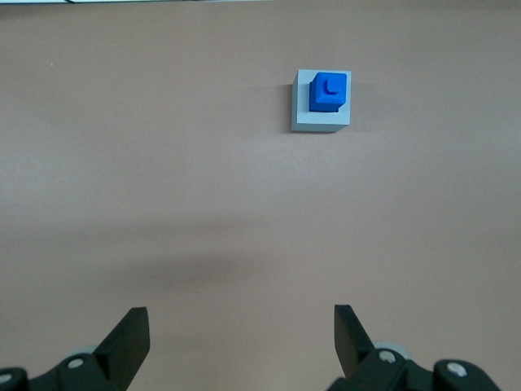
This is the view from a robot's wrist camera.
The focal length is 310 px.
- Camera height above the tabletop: 23.5 inches
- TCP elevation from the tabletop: 17.5 inches
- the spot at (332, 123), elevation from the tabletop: 2.9 inches
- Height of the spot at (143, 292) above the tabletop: 0.0 inches
